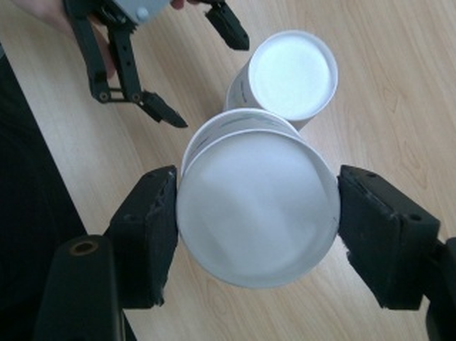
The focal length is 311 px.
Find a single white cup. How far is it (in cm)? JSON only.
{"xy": [257, 206], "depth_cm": 9.3}
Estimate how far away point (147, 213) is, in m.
0.072
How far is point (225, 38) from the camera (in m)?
0.250
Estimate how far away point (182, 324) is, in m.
0.357
